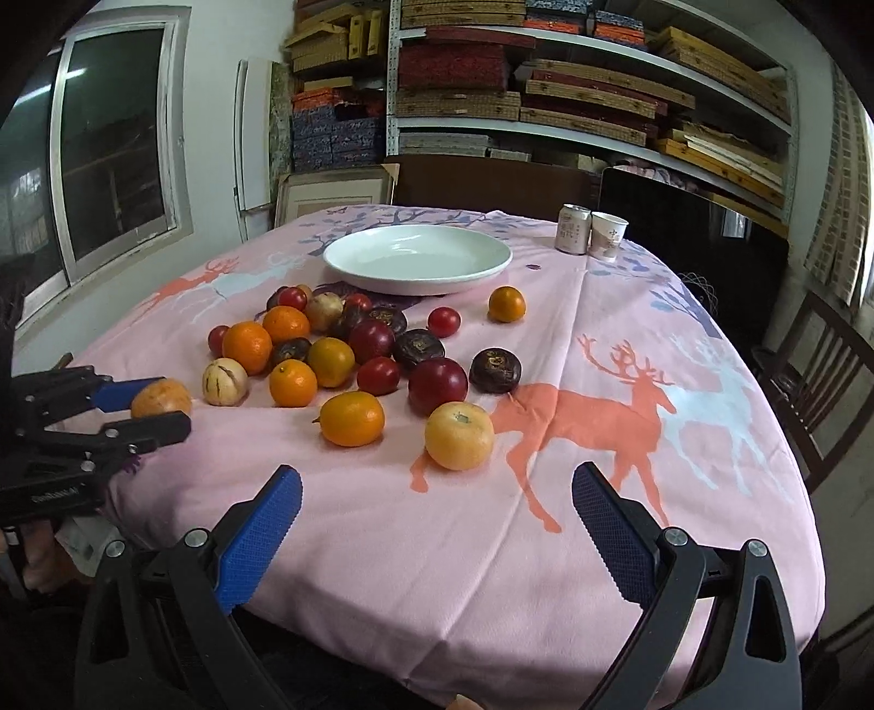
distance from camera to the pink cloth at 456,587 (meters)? 0.128 m
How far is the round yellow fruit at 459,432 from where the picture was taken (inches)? 7.3 in
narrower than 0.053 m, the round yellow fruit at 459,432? yes
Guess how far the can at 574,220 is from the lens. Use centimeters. 53.5 cm
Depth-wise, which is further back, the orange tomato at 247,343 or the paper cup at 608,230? the paper cup
